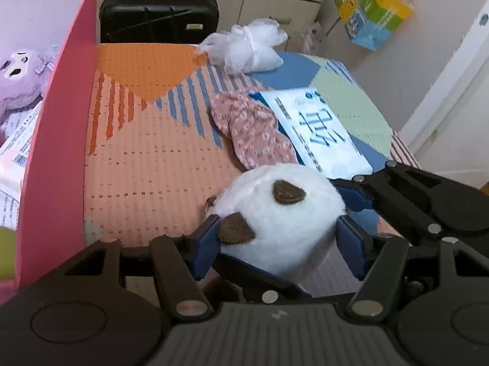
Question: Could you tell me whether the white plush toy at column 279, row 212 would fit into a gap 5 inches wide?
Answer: yes

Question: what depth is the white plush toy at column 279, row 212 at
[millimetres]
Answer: about 142 millimetres

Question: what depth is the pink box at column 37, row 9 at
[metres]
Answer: about 0.202 metres

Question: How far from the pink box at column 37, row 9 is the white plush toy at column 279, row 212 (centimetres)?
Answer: about 30.2 centimetres

